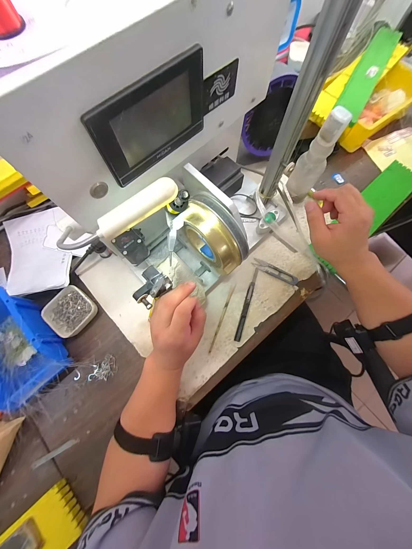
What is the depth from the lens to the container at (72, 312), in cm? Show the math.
Edge pixels: (86, 295), (52, 329)
Actual span parallel to the image plane ≈ 9.9 cm
Apparent span = √((86 - 52)² + (329 - 295)²) = 48 px
Focal length ≈ 210 px
Depth = focal length × actual span / apparent span = 210 × 9.9 / 48 = 43.3 cm
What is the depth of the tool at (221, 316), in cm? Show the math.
Edge pixels: (233, 285), (209, 353)
Actual span parallel to the image plane ≈ 14.9 cm
Apparent span = √((233 - 209)² + (353 - 285)²) = 72 px
Depth = focal length × actual span / apparent span = 210 × 14.9 / 72 = 43.5 cm
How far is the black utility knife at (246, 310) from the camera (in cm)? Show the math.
Edge pixels: (256, 268), (236, 342)
Actual span parallel to the image plane ≈ 16.1 cm
Apparent span = √((256 - 236)² + (342 - 268)²) = 77 px
Depth = focal length × actual span / apparent span = 210 × 16.1 / 77 = 43.9 cm
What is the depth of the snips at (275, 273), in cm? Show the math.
Edge pixels: (253, 261), (298, 283)
Actual span parallel to the image plane ≈ 10.9 cm
Apparent span = √((298 - 253)² + (283 - 261)²) = 50 px
Depth = focal length × actual span / apparent span = 210 × 10.9 / 50 = 45.8 cm
